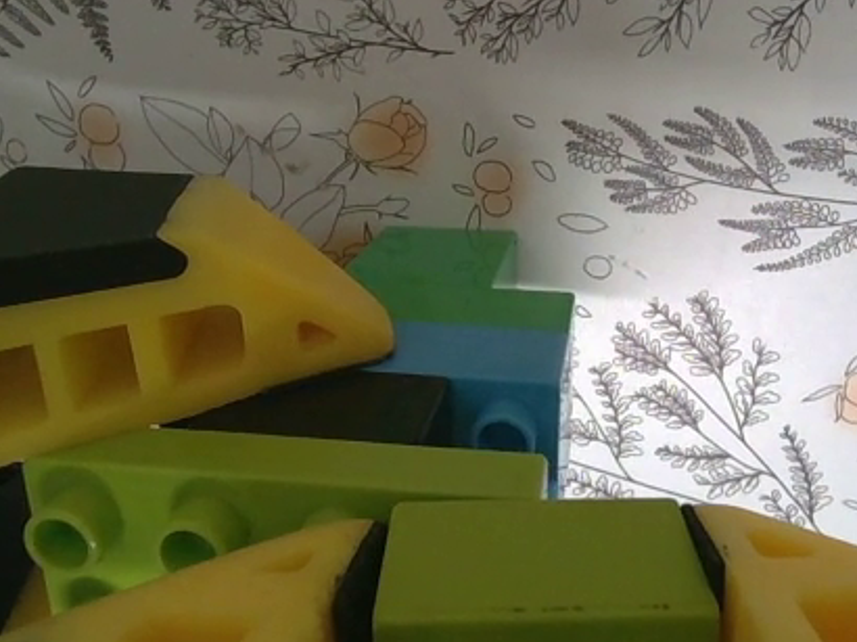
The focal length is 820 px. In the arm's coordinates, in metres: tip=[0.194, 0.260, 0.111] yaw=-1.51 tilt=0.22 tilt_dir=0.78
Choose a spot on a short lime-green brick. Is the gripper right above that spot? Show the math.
Short lime-green brick: pixel (540, 584)
Going straight down, the gripper lands at: (526, 548)
Offset right in the image ≈ 0.003 m
Offset up in the image ≈ 0.007 m (as if seen from straight overhead; perspective puts the point's pixel below the landing spot)
Image right, in the arm's axes = (cos(yaw), sin(yaw)) = (cos(-1.51), sin(-1.51)) = (0.061, -0.998)
Image up, in the arm's axes = (-sin(yaw), cos(yaw)) = (0.998, 0.061)
Move = offset right × image right + offset up × image up = 0.003 × (0.061, -0.998) + 0.007 × (0.998, 0.061) = (0.007, -0.003) m
New position = tip + move = (0.194, 0.260) + (0.007, -0.003) = (0.201, 0.257) m
Length of the move = √(0.007² + (-0.003)²) = 0.008 m
Lined up (within 0.02 m)? 0.008 < 0.02, so yes
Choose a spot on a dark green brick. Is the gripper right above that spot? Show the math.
Dark green brick: pixel (448, 270)
Going straight down, the gripper lands at: (526, 548)
Offset right in the image ≈ -0.026 m
Offset up in the image ≈ 0.009 m
Image right, in the arm's axes = (cos(yaw), sin(yaw)) = (cos(-1.51), sin(-1.51)) = (0.061, -0.998)
Image up, in the arm's axes = (-sin(yaw), cos(yaw)) = (0.998, 0.061)
Move = offset right × image right + offset up × image up = -0.026 × (0.061, -0.998) + 0.009 × (0.998, 0.061) = (0.007, 0.026) m
New position = tip + move = (0.194, 0.260) + (0.007, 0.026) = (0.201, 0.286) m
Length of the move = √(0.007² + 0.026²) = 0.027 m
Lined up (within 0.02 m)? 0.027 ≥ 0.02, so no
